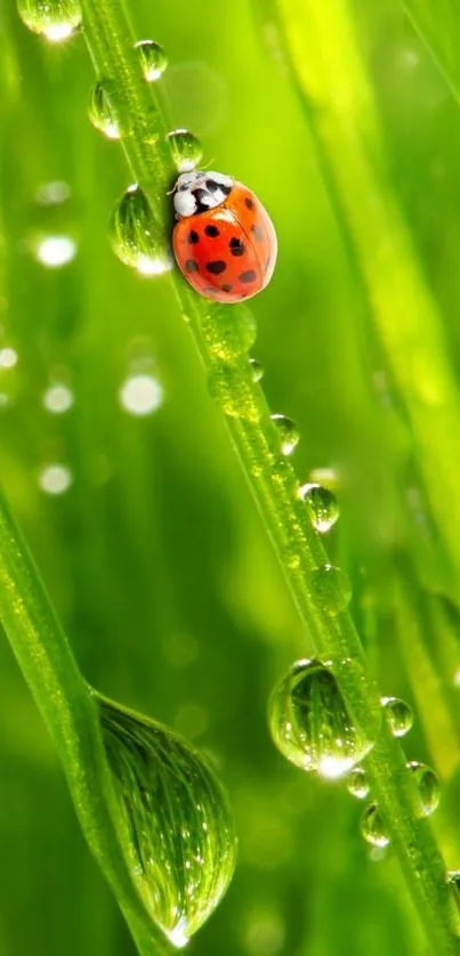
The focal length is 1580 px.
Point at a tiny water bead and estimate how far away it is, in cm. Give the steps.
Position in the image: (170, 820)
Endpoints: (134, 713), (200, 925)
Size in the image = √((200 - 134)² + (925 - 713)²) = 222 px
True size ≈ 1.1 cm
Distance = focal length × true size / size in the image = 1580 × 1.1 / 222 = 7.8 cm
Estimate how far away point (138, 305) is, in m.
0.106
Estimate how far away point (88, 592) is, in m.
0.100
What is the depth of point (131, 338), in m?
0.106
